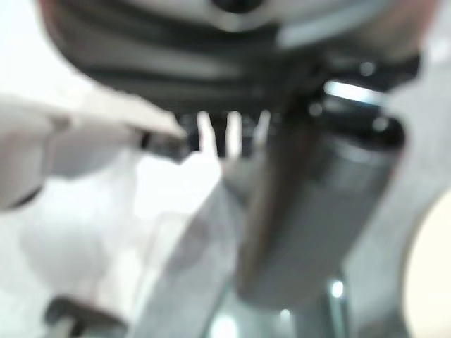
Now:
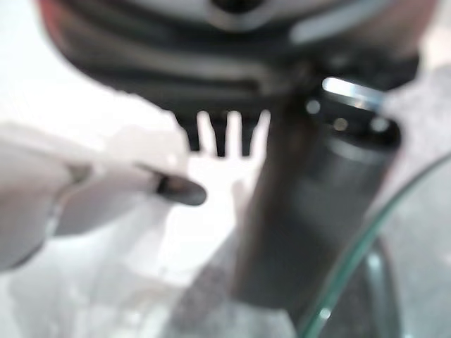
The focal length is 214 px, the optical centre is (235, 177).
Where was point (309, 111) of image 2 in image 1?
on the gripper
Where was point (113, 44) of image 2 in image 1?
on the gripper
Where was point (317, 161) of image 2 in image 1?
on the gripper
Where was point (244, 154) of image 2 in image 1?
on the gripper
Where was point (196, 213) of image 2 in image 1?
[184, 167]
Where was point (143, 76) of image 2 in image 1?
on the gripper
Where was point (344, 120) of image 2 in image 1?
on the gripper
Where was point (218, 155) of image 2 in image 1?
on the gripper
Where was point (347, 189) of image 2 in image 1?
on the gripper
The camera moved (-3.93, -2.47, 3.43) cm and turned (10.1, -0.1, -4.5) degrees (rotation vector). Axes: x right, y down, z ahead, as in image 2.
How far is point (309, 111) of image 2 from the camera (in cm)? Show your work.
In image 1: it moves with the camera, so can't triangulate
Depth by eye ≈ 5.4 cm
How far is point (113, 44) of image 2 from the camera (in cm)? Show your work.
In image 1: it moves with the camera, so can't triangulate
Depth by eye ≈ 4.4 cm
